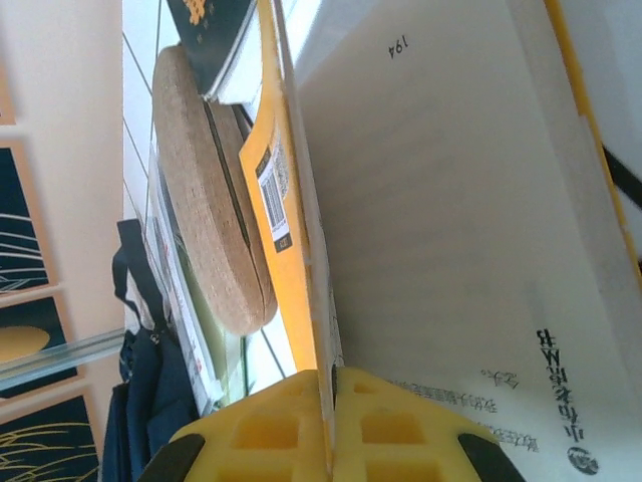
Comparing the point at 480,300 and the point at 391,372, the more distant object is the point at 391,372.
Comparing the point at 563,157 and the point at 133,206, the more distant object is the point at 133,206.
Comparing the point at 378,254 and the point at 595,124, the more distant object is the point at 378,254.
By my estimate, the point at 516,248 is 0.101 metres from the camera.
Going straight from the point at 133,206 to the point at 480,300 covers 0.488 metres.
